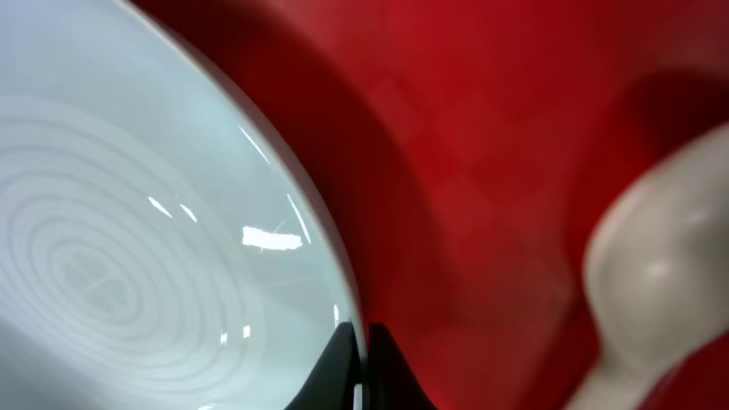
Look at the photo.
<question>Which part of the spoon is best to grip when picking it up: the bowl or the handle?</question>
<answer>Handle</answer>
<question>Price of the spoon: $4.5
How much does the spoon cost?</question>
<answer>The spoon costs $4.5.</answer>
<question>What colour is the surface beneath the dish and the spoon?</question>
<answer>Bright red</answer>
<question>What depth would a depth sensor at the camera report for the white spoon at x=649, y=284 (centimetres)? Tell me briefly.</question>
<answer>Close to 8 cm.</answer>
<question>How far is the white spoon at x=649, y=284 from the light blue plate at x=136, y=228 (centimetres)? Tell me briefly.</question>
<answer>Approximately 13 cm.</answer>
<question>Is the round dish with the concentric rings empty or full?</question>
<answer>Empty</answer>
